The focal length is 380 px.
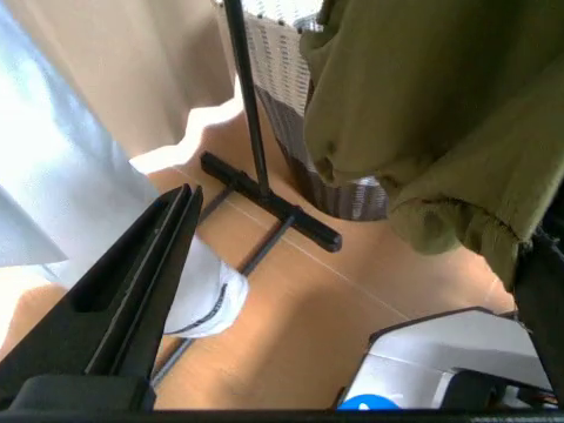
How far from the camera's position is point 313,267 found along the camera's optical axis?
0.809 meters

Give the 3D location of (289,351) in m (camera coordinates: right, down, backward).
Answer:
(0.016, 0.265, -0.722)

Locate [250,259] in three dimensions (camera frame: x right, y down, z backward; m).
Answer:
(-0.063, 0.100, -0.813)

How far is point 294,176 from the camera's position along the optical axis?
2.841 feet

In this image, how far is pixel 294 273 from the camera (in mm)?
804

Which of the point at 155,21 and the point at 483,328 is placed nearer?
the point at 483,328

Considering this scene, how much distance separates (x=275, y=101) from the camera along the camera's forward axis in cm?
65.1

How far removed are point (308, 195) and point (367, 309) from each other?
0.277 meters

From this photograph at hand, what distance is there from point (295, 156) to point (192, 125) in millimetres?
260

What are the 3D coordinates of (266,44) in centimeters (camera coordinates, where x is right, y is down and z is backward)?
(-2.2, -24.9, -57.0)

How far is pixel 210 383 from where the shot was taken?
694mm

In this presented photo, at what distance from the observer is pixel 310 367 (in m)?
0.709

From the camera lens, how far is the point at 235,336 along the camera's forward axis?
740 millimetres

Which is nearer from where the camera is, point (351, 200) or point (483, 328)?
point (483, 328)

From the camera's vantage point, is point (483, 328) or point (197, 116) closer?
point (483, 328)

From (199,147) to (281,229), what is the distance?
0.946 ft

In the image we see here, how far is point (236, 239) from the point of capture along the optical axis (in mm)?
840

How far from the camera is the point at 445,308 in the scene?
0.757 meters

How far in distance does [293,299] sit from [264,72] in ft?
1.424

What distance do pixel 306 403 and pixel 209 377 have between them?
0.179 m

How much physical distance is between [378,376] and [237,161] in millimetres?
622
